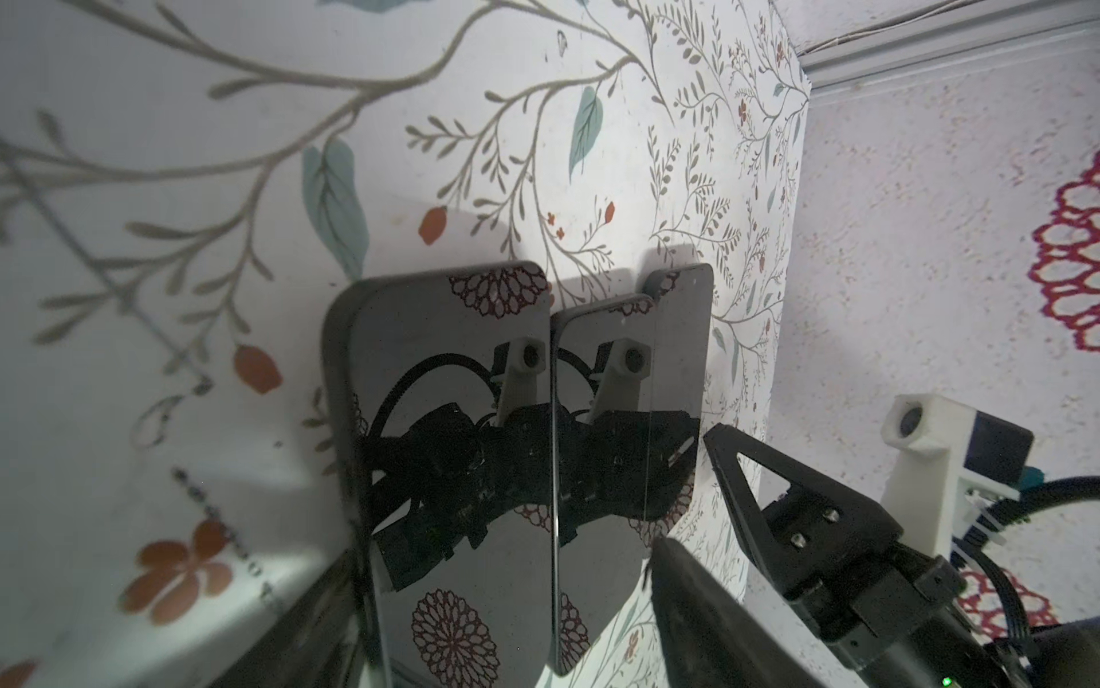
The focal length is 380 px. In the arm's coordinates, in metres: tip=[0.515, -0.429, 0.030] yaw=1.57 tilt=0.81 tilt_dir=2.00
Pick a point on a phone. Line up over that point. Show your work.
Phone: pixel (453, 446)
Going straight down, the gripper lands at: (475, 534)
Gap right in the picture: about -0.006 m
Gap up in the picture: about 0.026 m
Picture right, in the arm's axes = (cos(yaw), sin(yaw)) = (cos(1.57), sin(1.57)) = (0.001, 1.000)
Picture up, in the arm's axes = (-sin(yaw), cos(yaw)) = (-1.000, 0.001)
Move = gap right * picture right + gap up * picture up = -0.006 * (0.001, 1.000) + 0.026 * (-1.000, 0.001) = (-0.026, -0.006) m
Target = tip + move = (0.515, -0.429) + (-0.026, -0.006) = (0.489, -0.435) m
Distance to move = sqrt((-0.026)^2 + (-0.006)^2) = 0.027 m
Lined up before moving (within 0.02 m)? 0.027 >= 0.02, so no
